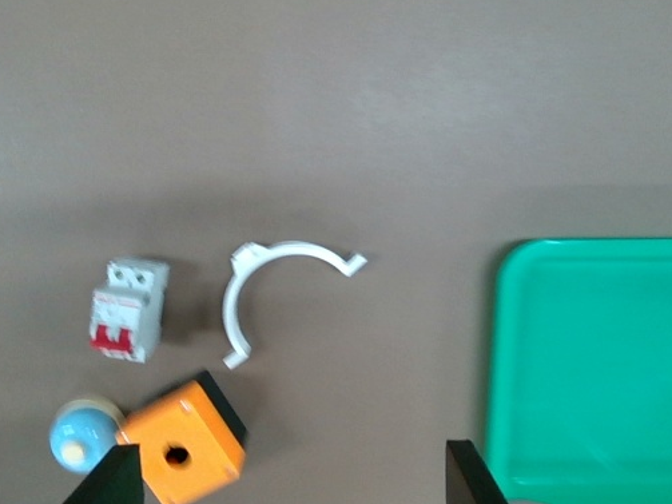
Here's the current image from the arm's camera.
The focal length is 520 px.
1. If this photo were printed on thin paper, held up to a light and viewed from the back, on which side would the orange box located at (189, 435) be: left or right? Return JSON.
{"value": "right"}
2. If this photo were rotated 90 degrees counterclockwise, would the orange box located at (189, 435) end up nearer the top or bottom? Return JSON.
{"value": "bottom"}
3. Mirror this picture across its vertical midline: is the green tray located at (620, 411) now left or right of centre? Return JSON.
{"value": "left"}
